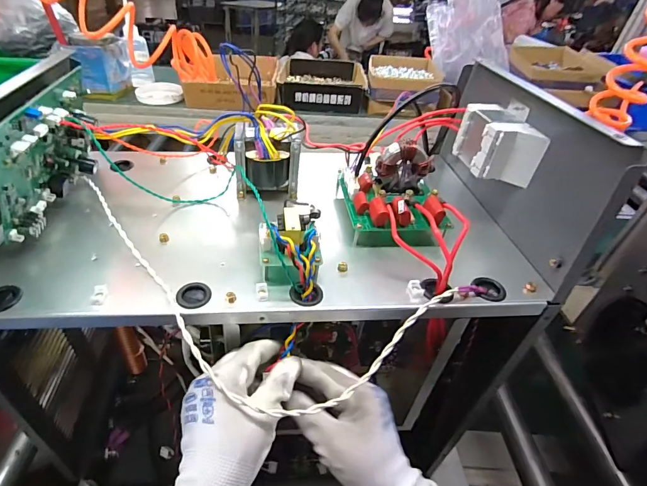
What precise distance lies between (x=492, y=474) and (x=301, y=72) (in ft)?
3.388

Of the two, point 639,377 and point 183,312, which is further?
point 639,377

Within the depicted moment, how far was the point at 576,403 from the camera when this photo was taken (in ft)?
2.586

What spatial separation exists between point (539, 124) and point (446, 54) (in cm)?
55.9

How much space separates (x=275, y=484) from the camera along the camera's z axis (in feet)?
1.885

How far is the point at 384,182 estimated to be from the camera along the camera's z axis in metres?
0.430

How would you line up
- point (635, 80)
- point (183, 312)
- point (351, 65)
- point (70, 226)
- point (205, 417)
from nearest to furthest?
point (205, 417), point (183, 312), point (70, 226), point (635, 80), point (351, 65)

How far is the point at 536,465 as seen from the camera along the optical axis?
0.682 metres

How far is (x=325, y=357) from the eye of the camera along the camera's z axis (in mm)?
429

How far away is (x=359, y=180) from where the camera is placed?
16.81 inches

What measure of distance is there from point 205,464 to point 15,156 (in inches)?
11.46

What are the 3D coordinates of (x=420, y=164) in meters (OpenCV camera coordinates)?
(0.106, -0.088, 0.426)

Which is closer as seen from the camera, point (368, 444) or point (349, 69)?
point (368, 444)

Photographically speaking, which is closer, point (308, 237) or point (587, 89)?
point (308, 237)

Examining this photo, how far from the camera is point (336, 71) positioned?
2.998 ft

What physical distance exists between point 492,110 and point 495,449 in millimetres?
795

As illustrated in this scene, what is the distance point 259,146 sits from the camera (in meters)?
0.403

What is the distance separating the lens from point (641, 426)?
0.667 meters

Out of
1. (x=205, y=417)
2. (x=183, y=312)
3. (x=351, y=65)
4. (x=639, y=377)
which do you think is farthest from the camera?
(x=351, y=65)

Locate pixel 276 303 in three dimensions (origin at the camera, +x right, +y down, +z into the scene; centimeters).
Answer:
(-4.3, 5.3, 32.2)

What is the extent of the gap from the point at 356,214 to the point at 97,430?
0.548 metres

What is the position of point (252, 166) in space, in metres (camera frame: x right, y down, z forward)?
(-0.085, -0.089, 0.422)

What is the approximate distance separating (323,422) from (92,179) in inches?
14.47
